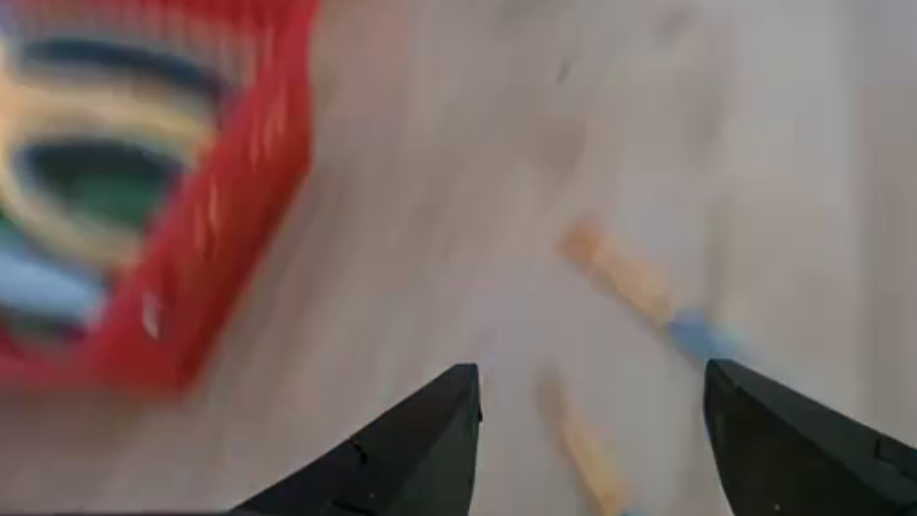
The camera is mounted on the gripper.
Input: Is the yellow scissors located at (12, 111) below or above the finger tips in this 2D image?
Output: The yellow scissors located at (12, 111) appears above the finger tips in the 2D image.
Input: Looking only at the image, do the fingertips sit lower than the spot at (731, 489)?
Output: No.
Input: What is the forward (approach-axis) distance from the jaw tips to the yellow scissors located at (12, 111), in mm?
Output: About 53 millimetres, forward only.
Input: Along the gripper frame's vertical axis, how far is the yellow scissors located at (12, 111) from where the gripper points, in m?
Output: It's 0.044 metres up.
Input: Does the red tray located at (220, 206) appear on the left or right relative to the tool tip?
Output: I'm going with left.
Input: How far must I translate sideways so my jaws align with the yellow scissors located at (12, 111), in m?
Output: Should be 0.138 metres left.
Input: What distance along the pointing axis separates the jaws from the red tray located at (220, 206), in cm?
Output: Something like 4.6 centimetres.
